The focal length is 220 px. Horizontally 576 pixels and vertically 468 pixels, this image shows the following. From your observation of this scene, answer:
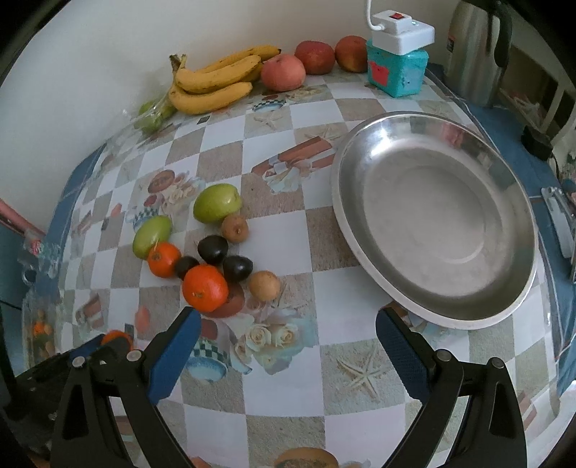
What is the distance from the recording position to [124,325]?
198 mm

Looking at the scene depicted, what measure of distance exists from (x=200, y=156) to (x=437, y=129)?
0.301 meters

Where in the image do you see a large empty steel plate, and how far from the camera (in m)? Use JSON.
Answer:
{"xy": [436, 212], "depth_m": 0.175}

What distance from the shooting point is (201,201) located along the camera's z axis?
194 mm

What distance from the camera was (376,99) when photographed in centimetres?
25.0

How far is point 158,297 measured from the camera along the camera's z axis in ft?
0.662

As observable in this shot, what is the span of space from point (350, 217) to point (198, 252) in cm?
13.6

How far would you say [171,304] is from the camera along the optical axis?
7.72 inches

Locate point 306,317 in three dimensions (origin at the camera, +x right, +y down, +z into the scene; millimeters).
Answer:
(16, 55, 168)

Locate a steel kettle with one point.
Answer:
[475, 50]

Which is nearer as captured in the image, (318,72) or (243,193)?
(243,193)

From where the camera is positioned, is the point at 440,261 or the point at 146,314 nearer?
the point at 440,261

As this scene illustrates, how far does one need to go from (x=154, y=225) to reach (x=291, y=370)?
19.3 centimetres

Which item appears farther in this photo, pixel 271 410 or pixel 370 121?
pixel 370 121

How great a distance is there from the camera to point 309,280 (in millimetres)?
179

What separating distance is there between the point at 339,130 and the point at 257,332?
0.776ft

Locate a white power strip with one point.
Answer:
(404, 39)

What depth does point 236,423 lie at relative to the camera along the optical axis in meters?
0.142

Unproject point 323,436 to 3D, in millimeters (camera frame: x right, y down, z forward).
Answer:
(29, 149, 126)

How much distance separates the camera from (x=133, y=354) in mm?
63
